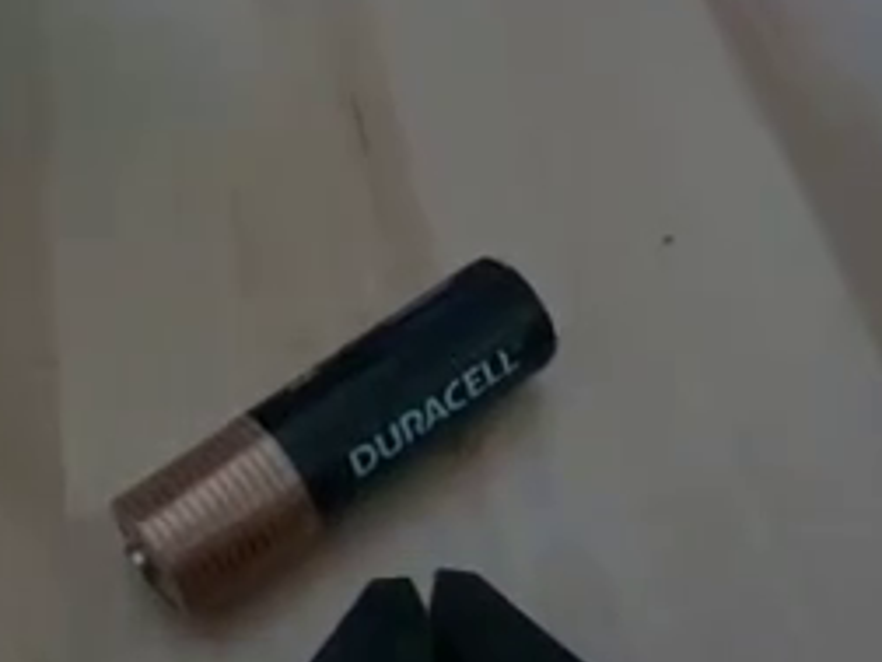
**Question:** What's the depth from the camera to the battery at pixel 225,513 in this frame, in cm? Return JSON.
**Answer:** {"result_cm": 10.9}

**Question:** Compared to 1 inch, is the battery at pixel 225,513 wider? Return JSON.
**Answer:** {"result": false}

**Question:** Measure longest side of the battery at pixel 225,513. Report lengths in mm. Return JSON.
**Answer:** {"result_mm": 48}

